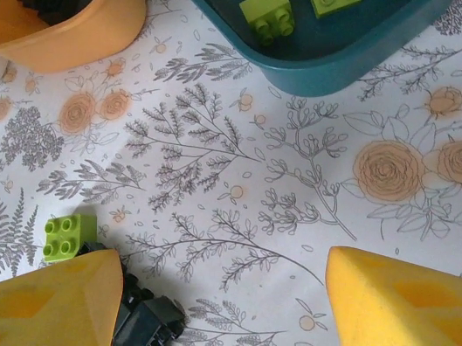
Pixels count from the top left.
Q: If you sort the small green brick at 70,236 and the black brick at 143,321 by negative x ascending, which is at index 0, the black brick at 143,321 or the small green brick at 70,236?
A: the black brick
Q: Which half of the frame is the better place to drop a tool that must not touch the small green brick at 70,236, right or left?
A: right
Q: Sweeping a ruler's edge bottom-to-top across the picture, which object does it meet first, the black brick at 143,321 or the small green brick at 70,236?
A: the black brick
